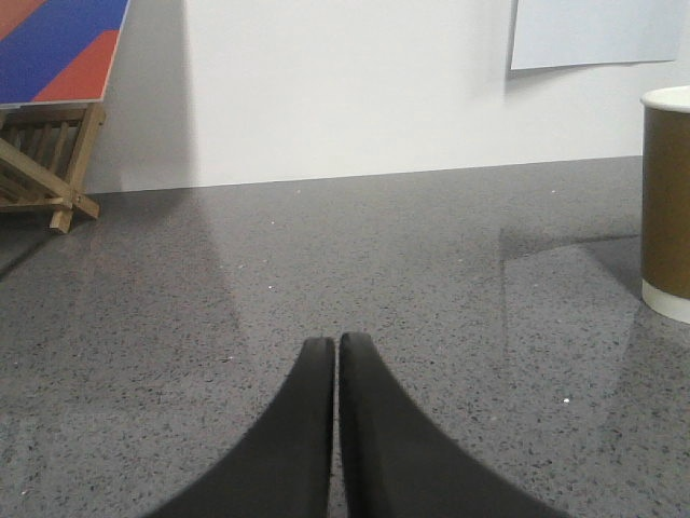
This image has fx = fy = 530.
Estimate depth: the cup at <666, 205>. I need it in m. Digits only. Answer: 0.314
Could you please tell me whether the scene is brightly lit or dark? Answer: Brightly lit
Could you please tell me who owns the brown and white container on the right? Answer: I'm afraid the photo can't tell me who owns it.
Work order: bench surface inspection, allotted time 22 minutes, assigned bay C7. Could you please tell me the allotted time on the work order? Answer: The allotted time is 22 minutes.
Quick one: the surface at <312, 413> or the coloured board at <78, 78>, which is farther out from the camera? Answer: coloured board at <78, 78>
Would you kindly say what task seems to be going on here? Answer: No clear task is visible
